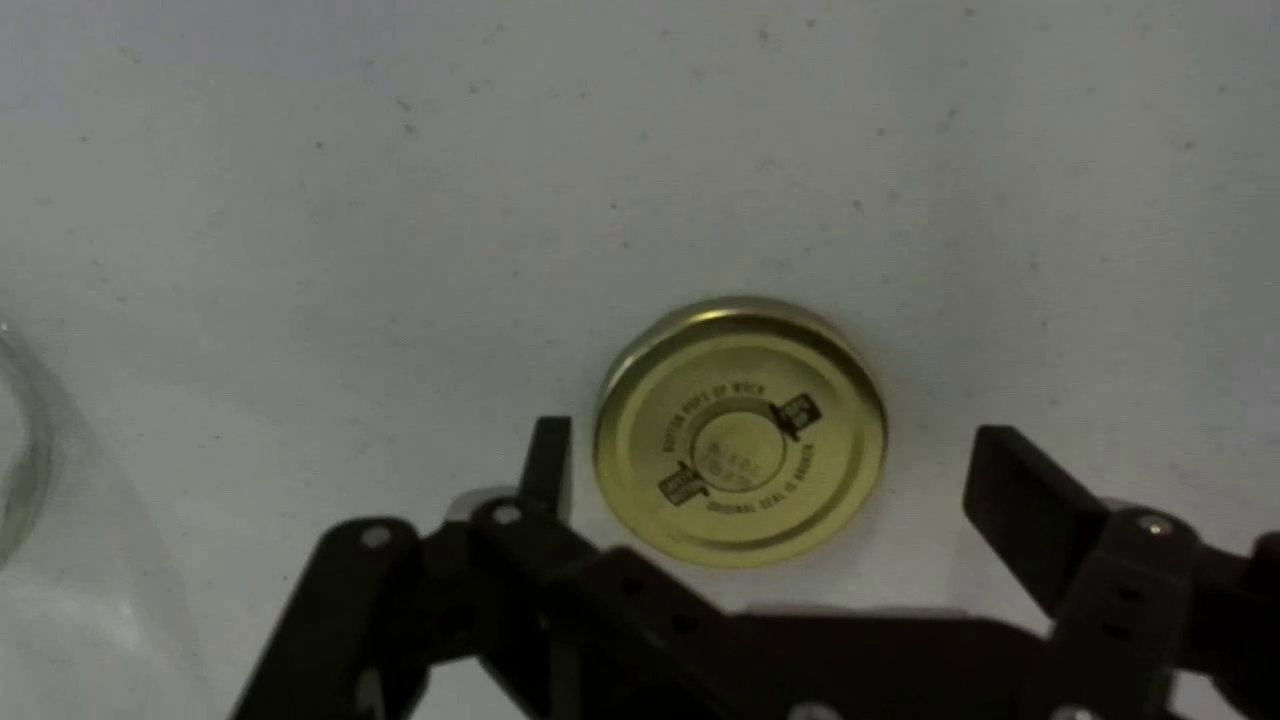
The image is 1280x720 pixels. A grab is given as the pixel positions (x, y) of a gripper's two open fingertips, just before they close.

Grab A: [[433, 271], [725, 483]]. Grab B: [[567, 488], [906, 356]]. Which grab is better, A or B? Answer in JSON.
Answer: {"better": "B", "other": "finger_hits_object"}

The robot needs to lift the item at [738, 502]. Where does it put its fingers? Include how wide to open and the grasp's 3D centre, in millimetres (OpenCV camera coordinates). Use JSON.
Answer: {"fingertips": [[553, 476], [928, 391]], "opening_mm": 90, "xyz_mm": [22, 17, 173]}

